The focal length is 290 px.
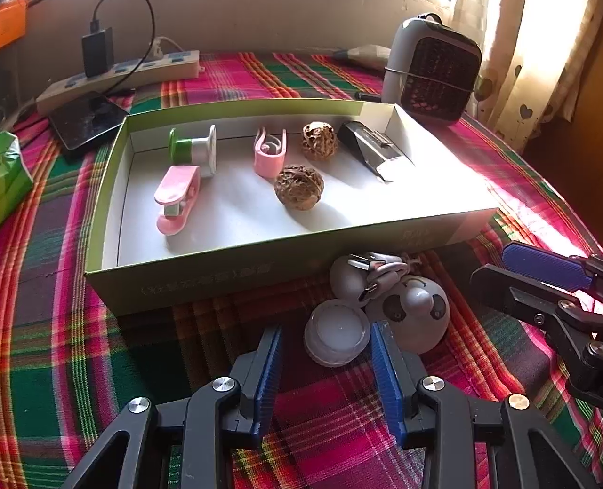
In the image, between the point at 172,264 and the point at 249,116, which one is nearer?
the point at 172,264

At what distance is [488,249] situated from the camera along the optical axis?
7.45 inches

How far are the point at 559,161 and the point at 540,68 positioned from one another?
0.347 meters

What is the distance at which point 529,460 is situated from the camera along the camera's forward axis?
0.036 meters

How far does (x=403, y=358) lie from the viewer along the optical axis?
0.086 m

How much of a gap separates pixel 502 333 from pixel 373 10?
642 mm

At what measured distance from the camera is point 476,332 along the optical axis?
0.144 metres

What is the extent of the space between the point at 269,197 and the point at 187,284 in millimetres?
88

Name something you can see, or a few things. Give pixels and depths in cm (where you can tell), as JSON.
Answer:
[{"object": "panda-faced ball", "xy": [415, 313], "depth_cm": 12.5}, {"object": "plaid-covered desk", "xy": [44, 381]}, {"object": "small round white cap", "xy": [336, 339], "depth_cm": 11.5}, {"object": "shallow green box", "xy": [185, 283], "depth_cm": 11.9}, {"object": "green-and-white spool", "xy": [192, 147], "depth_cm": 17.4}]

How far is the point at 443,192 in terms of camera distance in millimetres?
216

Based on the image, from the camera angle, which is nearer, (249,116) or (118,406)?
(118,406)

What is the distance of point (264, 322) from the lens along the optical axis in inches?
5.24

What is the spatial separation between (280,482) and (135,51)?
23.80 inches

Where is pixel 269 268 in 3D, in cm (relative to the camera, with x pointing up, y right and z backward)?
(-1.1, -1.4, -13.2)

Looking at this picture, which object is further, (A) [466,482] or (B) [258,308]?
(B) [258,308]

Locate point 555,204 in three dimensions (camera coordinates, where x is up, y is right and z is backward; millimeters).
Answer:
(59, 342, -280)

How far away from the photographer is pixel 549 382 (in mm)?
121

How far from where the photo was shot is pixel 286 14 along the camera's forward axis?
16.91 inches
